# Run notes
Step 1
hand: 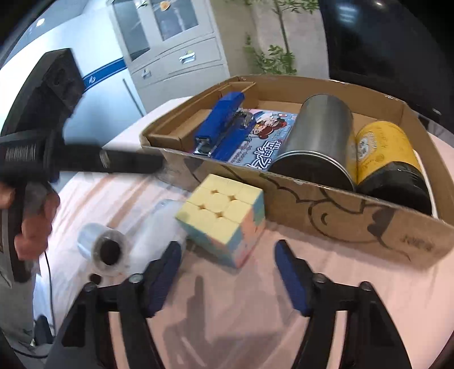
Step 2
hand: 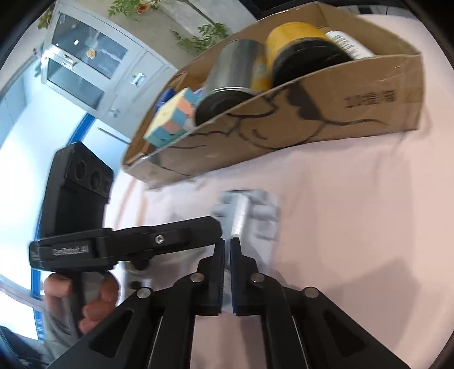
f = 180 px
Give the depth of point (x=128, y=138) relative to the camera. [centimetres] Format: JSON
{"value_cm": 137.7}

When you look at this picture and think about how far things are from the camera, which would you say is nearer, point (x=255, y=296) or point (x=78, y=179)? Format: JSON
{"value": "point (x=255, y=296)"}

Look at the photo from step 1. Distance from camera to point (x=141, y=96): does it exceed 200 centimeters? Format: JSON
{"value": false}

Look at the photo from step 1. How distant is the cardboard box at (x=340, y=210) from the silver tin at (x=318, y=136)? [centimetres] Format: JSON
{"value_cm": 6.8}

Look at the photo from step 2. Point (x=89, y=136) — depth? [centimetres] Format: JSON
{"value_cm": 122.4}

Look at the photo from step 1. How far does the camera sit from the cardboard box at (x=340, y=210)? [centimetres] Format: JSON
{"value_cm": 12.1}

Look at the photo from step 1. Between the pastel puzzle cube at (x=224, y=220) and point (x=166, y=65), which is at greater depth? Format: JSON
{"value": "point (x=166, y=65)"}

